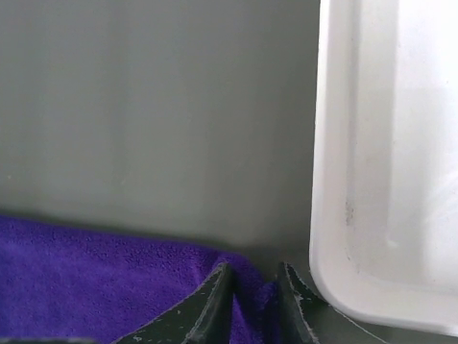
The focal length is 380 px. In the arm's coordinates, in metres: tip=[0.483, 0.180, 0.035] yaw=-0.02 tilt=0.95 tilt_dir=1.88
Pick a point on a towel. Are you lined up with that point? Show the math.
Towel: at (53, 265)
Where the gripper would land if it went straight down: (268, 267)
Error right in the picture ≈ -0.132 m
Error up in the picture ≈ -0.006 m
Picture right, in the arm's axes = (cos(yaw), sin(yaw)) = (cos(-0.02), sin(-0.02)) = (1.000, -0.020)
Picture up, in the arm's axes = (-sin(yaw), cos(yaw)) = (0.020, 1.000)
Move = error right · picture right + error up · picture up = -0.132 · (1.000, -0.020) + (-0.006) · (0.020, 1.000) = (-0.132, -0.003) m
Target = tip + move = (0.483, 0.180) + (-0.132, -0.003) = (0.351, 0.177) m
Distance to move = √((-0.132)² + (-0.003)²) = 0.132 m
Lined up (within 0.02 m)? 0.132 ≥ 0.02, so no
